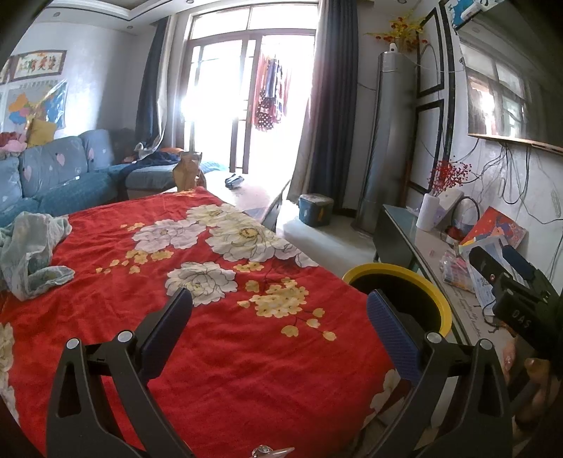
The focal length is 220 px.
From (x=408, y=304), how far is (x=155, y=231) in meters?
0.64

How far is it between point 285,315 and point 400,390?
173mm

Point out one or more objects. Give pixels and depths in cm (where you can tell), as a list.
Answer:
- crumpled pale cloth (33, 253)
- red flowered tablecloth (197, 310): 25.1 cm

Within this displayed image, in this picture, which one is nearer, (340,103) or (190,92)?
(340,103)

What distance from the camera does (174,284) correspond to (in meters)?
0.29

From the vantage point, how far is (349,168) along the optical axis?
2.08 metres

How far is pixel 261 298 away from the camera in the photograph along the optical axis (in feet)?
0.95

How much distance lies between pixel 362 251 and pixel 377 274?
4.009ft

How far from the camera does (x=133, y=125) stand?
7.696ft

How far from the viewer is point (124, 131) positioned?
7.253 ft

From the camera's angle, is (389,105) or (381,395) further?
(389,105)

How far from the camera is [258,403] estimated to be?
0.15m

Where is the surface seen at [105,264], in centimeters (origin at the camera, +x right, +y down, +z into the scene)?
(-31.3, 5.9, 29.1)

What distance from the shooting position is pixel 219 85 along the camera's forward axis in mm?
2217

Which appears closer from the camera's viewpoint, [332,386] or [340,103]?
[332,386]

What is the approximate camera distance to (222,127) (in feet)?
8.04

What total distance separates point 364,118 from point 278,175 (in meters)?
1.31

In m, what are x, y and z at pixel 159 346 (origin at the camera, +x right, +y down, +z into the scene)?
(-0.048, 0.046, 0.068)
